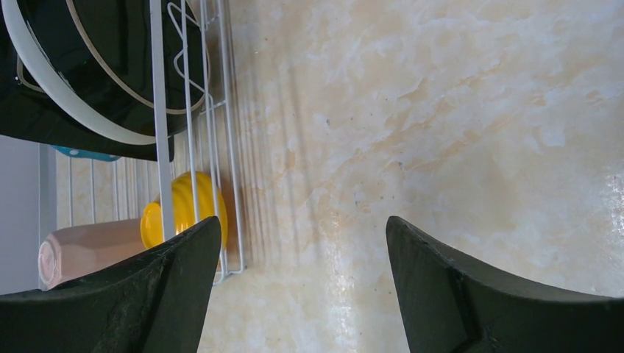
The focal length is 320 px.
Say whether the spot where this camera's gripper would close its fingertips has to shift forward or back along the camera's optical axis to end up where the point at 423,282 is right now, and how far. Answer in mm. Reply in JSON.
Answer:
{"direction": "back", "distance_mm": 48}

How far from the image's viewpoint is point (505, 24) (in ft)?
0.747

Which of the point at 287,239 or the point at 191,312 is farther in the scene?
the point at 287,239

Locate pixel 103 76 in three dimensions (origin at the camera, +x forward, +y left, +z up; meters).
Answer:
(0.256, 0.170, 0.083)

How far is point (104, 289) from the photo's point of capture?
68 mm

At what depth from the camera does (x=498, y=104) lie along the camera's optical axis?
0.748ft

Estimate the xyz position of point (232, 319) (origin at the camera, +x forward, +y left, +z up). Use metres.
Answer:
(0.373, 0.094, -0.166)

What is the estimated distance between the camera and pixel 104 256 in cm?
35.7

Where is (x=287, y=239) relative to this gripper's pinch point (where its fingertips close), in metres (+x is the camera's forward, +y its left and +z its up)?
(0.183, 0.022, -0.043)

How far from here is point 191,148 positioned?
0.351 m

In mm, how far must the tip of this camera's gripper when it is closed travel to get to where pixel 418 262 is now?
59

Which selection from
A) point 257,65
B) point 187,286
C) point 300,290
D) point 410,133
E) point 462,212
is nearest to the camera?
point 187,286

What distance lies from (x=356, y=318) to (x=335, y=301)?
0.024 m

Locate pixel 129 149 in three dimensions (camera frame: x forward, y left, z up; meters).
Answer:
(0.335, 0.194, 0.031)

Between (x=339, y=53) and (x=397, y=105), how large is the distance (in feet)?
0.271

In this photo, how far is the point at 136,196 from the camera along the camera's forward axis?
51.0 cm

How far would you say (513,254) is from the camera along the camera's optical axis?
218 mm

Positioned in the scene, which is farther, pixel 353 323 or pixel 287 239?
pixel 287 239

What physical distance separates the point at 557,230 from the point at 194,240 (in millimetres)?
222

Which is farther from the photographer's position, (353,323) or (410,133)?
(353,323)

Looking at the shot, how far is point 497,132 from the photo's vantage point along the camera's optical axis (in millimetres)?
227

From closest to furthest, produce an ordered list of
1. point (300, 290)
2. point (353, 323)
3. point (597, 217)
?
point (597, 217)
point (353, 323)
point (300, 290)

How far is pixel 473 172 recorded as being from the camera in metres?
0.235

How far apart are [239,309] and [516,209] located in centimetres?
29.9

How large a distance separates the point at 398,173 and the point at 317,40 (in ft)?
0.527

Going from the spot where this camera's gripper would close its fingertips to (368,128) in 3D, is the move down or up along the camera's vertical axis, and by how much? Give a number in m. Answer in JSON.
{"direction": "up", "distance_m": 0.066}

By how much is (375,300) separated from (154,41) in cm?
30.2
